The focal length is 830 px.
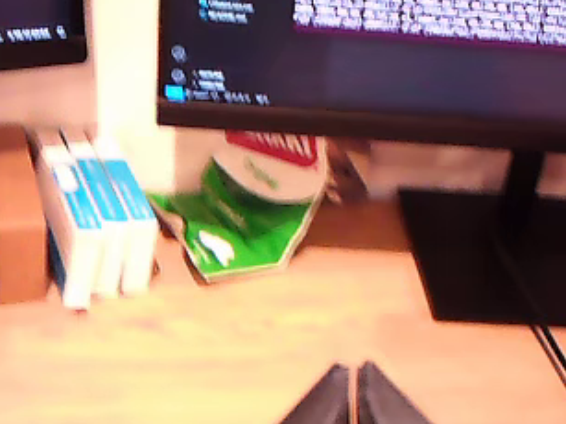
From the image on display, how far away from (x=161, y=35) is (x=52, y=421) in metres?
0.223

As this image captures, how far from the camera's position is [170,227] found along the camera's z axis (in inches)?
23.85

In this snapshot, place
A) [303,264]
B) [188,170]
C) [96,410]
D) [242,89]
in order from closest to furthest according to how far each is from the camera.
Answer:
[96,410] → [242,89] → [303,264] → [188,170]

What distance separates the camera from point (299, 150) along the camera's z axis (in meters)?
0.592

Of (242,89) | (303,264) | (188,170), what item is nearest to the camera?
(242,89)

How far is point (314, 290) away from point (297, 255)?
0.148ft

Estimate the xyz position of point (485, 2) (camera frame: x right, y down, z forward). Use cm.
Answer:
(11.9, -12.3, 48.2)

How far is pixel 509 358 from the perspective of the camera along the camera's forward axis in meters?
0.511

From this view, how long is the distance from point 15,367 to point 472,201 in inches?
14.93

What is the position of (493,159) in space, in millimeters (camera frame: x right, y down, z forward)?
(177, -45, 694)

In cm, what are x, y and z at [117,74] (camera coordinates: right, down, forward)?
(-12.1, -10.1, 62.1)

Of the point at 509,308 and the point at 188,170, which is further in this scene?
the point at 188,170

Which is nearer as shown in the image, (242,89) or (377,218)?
(242,89)

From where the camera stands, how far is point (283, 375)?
48.4 cm

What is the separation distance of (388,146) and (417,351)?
0.213 meters

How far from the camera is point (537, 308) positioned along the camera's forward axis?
1.790 feet

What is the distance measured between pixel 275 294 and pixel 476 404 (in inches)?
6.10

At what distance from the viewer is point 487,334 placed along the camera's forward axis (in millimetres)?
532

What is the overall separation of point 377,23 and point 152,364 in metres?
0.238

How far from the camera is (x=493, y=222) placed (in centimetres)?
65.3

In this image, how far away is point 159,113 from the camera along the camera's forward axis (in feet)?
1.686

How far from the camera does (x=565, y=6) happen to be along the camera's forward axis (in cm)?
48.3

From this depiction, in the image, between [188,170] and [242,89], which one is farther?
[188,170]
